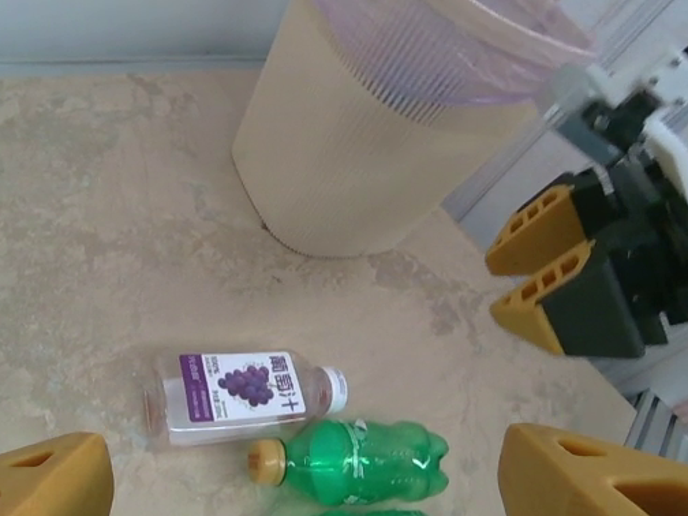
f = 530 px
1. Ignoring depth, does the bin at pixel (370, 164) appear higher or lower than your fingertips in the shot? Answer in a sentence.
In the shot, the bin at pixel (370, 164) appears higher than the fingertips.
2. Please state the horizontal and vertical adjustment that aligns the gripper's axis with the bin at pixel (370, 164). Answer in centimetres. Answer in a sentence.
The in-plane displacement from the gripper axis to the bin at pixel (370, 164) amounts to 6.2 cm right and 6.2 cm down.
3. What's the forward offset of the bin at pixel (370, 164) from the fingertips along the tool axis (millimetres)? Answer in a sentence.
Only counting the approach direction, the bin at pixel (370, 164) is forward of the fingertip plane by 391 mm.
